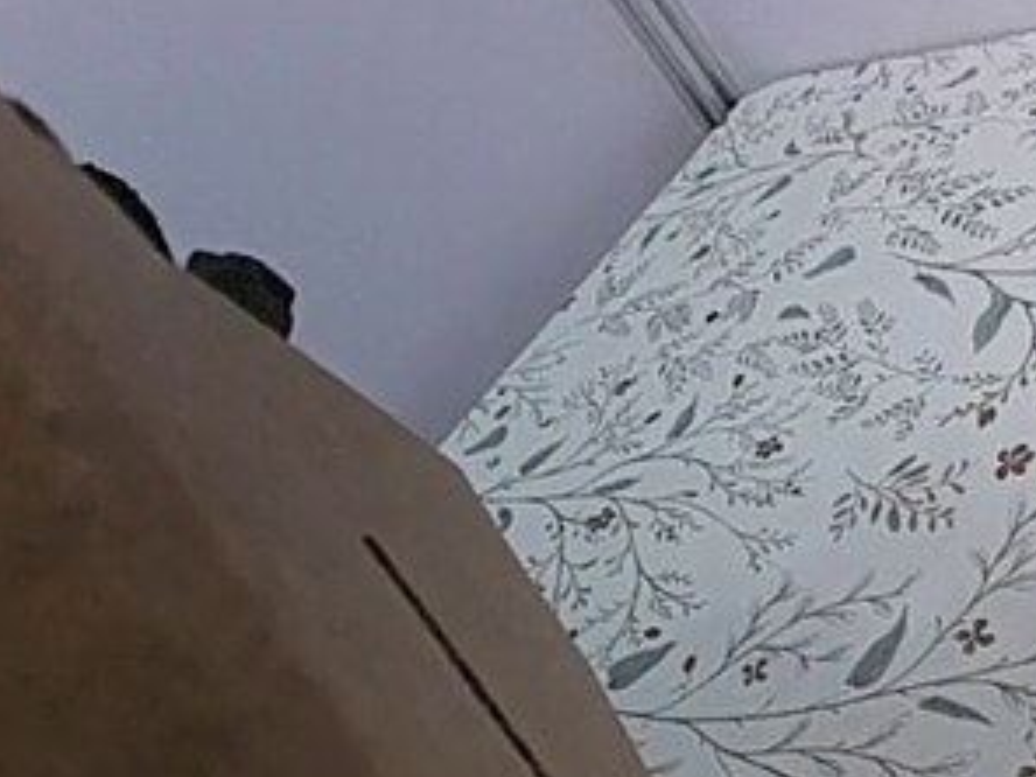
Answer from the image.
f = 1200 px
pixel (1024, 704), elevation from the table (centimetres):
0.0
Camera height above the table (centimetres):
29.7
